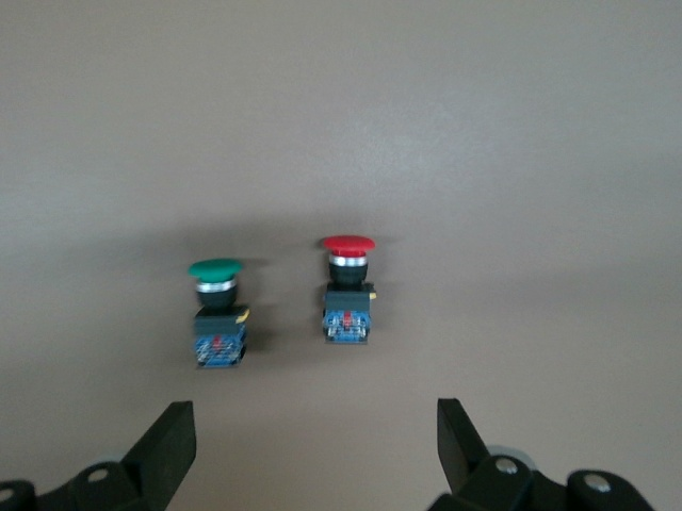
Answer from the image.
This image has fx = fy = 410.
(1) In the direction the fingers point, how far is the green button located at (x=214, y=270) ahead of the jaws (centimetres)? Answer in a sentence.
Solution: The green button located at (x=214, y=270) lies ahead of the gripper tips, along the gripper axis, by 14.9 cm.
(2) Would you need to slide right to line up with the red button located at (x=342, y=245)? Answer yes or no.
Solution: Yes
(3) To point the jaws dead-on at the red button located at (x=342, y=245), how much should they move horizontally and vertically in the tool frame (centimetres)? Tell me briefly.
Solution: You'd move 1.2 cm right and 5.1 cm up.
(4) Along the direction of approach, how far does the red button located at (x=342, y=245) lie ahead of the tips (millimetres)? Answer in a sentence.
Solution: The approach depth from the fingertips to the red button located at (x=342, y=245) is about 152 mm.
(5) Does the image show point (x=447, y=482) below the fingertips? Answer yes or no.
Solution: Yes.
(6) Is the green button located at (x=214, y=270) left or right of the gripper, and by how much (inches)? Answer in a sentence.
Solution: To line the gripper up with the green button located at (x=214, y=270), it needs to move 3.3 in left.
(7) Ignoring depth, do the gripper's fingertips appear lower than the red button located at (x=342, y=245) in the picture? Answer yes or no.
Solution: Yes.
